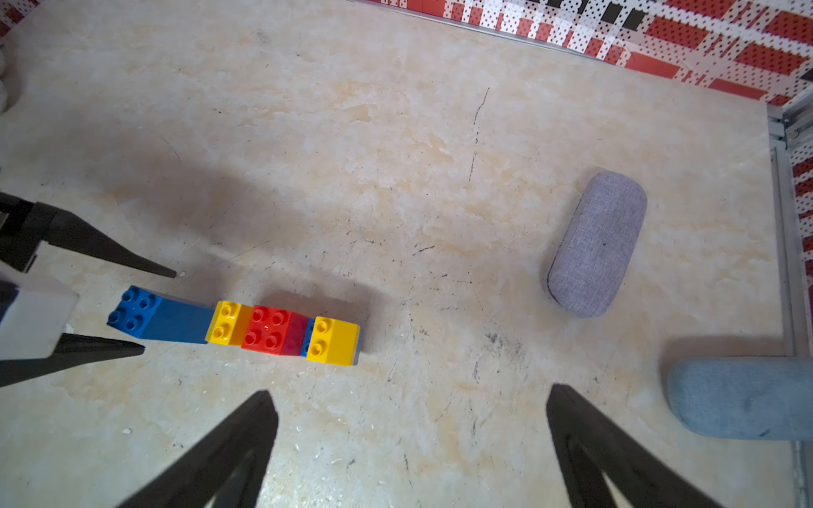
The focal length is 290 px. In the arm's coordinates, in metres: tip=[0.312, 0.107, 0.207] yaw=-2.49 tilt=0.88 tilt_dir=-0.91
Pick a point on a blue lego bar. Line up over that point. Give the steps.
Blue lego bar: at (144, 315)
Going straight down, the gripper lands at: (411, 395)
Gap right in the image ≈ -0.212 m
Gap up in the image ≈ 0.052 m
Image right, in the arm's axes = (cos(yaw), sin(yaw)) = (cos(-2.49), sin(-2.49)) = (-0.795, -0.606)
Image up, in the arm's axes = (-sin(yaw), cos(yaw)) = (0.606, -0.795)
Move = gap right × image right + gap up × image up = -0.212 × (-0.795, -0.606) + 0.052 × (0.606, -0.795) = (0.200, 0.087) m
Target = tip + move = (0.312, 0.107) + (0.200, 0.087) = (0.512, 0.194) m
Length of the move = √(0.200² + 0.087²) = 0.218 m
Already lined up (within 0.02 m)? 0.218 ≥ 0.02, so no
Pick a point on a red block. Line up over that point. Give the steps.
Red block: at (280, 330)
Going straight down, the gripper lands at: (411, 395)
Gap right in the image ≈ -0.102 m
Gap up in the image ≈ 0.043 m
Image right, in the arm's axes = (cos(yaw), sin(yaw)) = (cos(-2.49), sin(-2.49)) = (-0.795, -0.606)
Image up, in the arm's axes = (-sin(yaw), cos(yaw)) = (0.606, -0.795)
Move = gap right × image right + gap up × image up = -0.102 × (-0.795, -0.606) + 0.043 × (0.606, -0.795) = (0.107, 0.028) m
Target = tip + move = (0.312, 0.107) + (0.107, 0.028) = (0.419, 0.135) m
Length of the move = √(0.107² + 0.028²) = 0.111 m
Already lined up (within 0.02 m)? 0.111 ≥ 0.02, so no
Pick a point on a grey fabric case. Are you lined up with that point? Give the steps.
Grey fabric case: at (598, 244)
Going straight down, the gripper lands at: (411, 395)
Gap right in the image ≈ 0.184 m
Gap up in the image ≈ 0.130 m
Image right, in the arm's axes = (cos(yaw), sin(yaw)) = (cos(-2.49), sin(-2.49)) = (-0.795, -0.606)
Image up, in the arm's axes = (-sin(yaw), cos(yaw)) = (0.606, -0.795)
Move = gap right × image right + gap up × image up = 0.184 × (-0.795, -0.606) + 0.130 × (0.606, -0.795) = (-0.067, -0.215) m
Target = tip + move = (0.312, 0.107) + (-0.067, -0.215) = (0.245, -0.108) m
Length of the move = √((-0.067)² + (-0.215)²) = 0.225 m
Lined up (within 0.02 m)? 0.225 ≥ 0.02, so no
